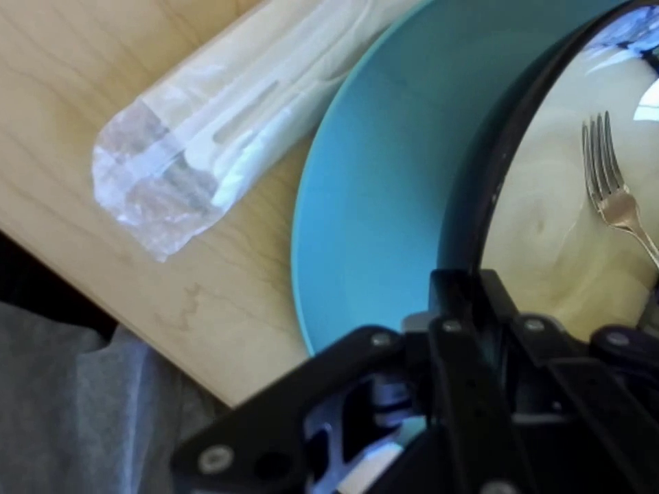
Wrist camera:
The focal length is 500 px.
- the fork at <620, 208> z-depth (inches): 10.5
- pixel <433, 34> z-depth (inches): 8.6
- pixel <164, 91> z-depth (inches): 7.6
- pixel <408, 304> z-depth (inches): 10.3
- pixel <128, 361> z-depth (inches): 8.5
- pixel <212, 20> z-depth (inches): 7.8
